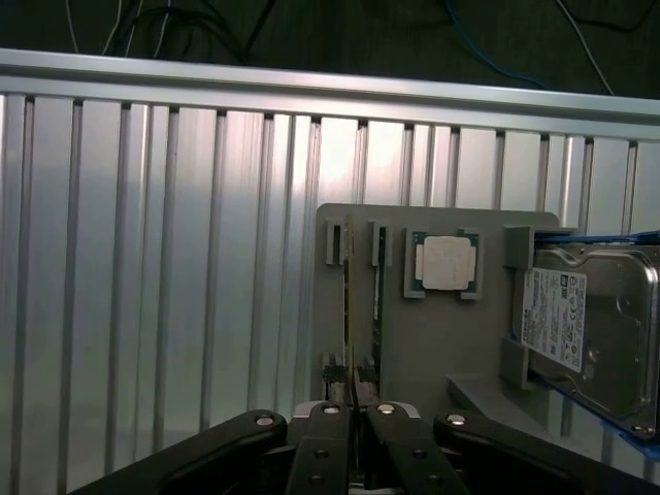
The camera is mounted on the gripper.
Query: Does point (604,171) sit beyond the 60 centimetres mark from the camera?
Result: no
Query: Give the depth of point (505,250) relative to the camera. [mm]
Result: 342 millimetres
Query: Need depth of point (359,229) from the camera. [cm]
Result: 33.8 centimetres
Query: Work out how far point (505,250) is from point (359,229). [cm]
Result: 12.6 centimetres
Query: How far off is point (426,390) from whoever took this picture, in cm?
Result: 34.1 centimetres
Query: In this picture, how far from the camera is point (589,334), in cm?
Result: 24.2 centimetres
